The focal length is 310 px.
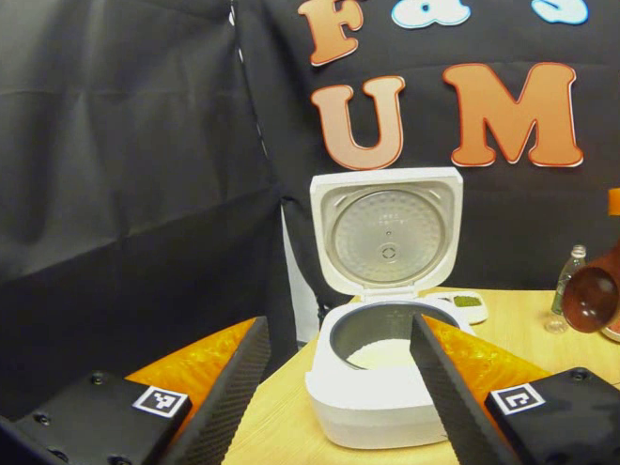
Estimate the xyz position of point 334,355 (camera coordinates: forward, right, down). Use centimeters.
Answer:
(40.3, 3.3, 20.4)

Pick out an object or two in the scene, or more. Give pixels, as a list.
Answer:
- wooden spoon (600, 286)
- rice cooker (380, 395)

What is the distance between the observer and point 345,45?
0.767m

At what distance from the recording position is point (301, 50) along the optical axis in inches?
34.09

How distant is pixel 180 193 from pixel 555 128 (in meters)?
1.005

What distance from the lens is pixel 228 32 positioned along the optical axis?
0.924 metres

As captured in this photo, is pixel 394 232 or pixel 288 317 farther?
pixel 288 317

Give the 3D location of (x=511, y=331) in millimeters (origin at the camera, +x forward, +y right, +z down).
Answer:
(523, 434, 265)

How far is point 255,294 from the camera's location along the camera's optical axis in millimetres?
1061

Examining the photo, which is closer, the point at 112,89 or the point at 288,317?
the point at 112,89

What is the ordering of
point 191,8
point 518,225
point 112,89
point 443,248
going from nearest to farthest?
point 443,248 < point 112,89 < point 518,225 < point 191,8

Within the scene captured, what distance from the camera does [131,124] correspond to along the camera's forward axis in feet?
2.036

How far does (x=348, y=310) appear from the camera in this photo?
51.7 centimetres

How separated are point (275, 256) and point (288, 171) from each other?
36.7 cm

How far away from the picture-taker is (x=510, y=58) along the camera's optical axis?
515 millimetres

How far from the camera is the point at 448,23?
0.567 metres

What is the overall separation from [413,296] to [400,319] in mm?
61

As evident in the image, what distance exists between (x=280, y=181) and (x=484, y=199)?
0.708 meters
